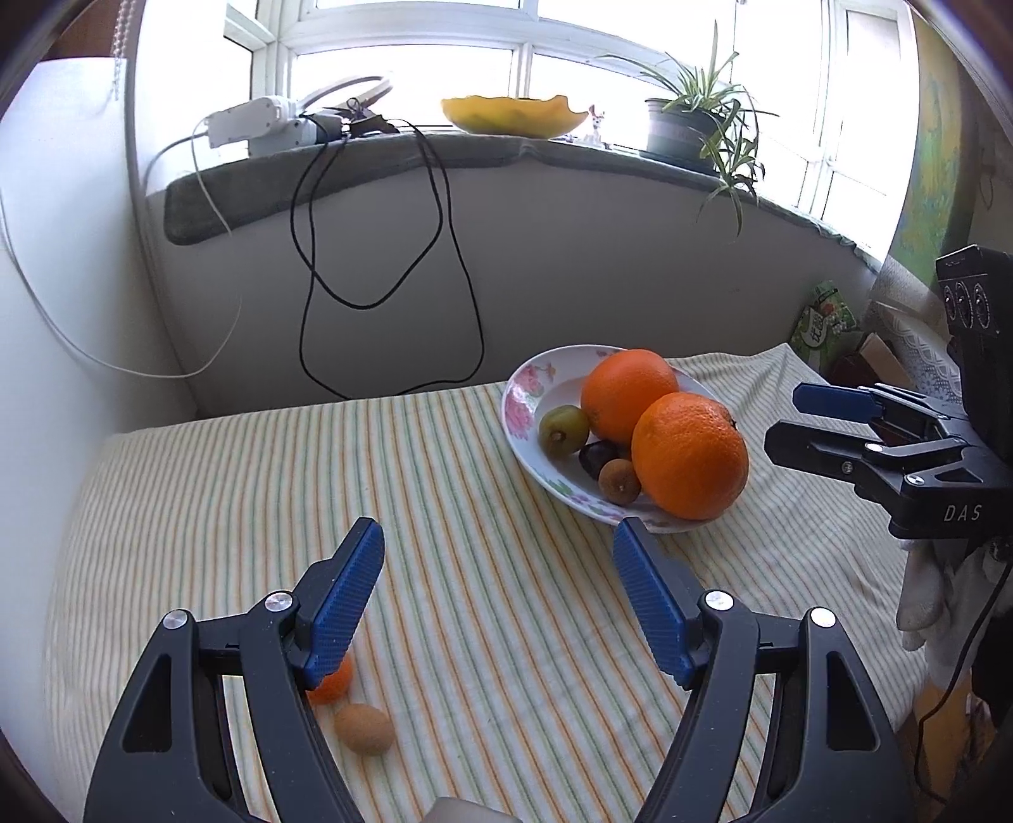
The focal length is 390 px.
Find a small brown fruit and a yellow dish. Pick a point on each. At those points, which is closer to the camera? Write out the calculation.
Small brown fruit: pixel (617, 481), depth ≈ 21.4 cm
Yellow dish: pixel (480, 115), depth ≈ 37.1 cm
Depths: 21.4 < 37.1
Closer to the camera: small brown fruit
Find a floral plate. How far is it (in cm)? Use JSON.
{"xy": [550, 381], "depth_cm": 29.5}
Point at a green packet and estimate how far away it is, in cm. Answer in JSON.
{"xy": [828, 332], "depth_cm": 61.7}
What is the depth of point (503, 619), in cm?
18.2
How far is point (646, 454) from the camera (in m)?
0.193
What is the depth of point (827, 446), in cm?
10.8
